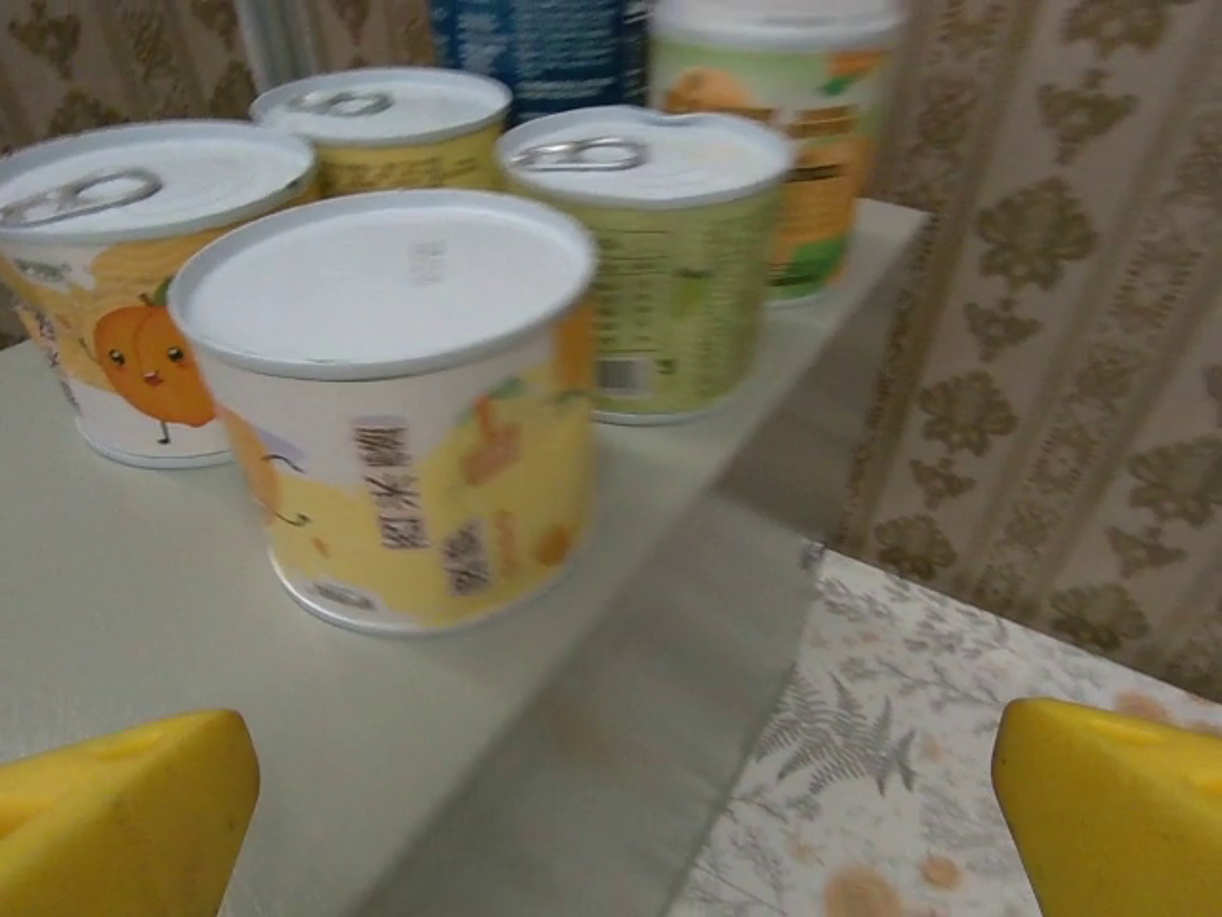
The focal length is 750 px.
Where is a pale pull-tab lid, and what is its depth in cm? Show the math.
Position in the image: (600, 153)
Endpoints: (516, 153), (646, 153)
Size in the image = 646 - 516 = 130 px
Real size ≈ 3.3 cm
Distance = focal length * real size / size in the image = 750 * 3.3 / 130 = 19.0 cm
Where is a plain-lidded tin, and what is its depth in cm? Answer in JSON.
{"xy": [673, 195], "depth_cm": 16.4}
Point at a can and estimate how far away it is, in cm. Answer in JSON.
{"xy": [107, 209], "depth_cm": 16.2}
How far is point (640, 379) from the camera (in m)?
0.19
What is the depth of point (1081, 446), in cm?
51.0
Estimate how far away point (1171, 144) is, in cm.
39.8
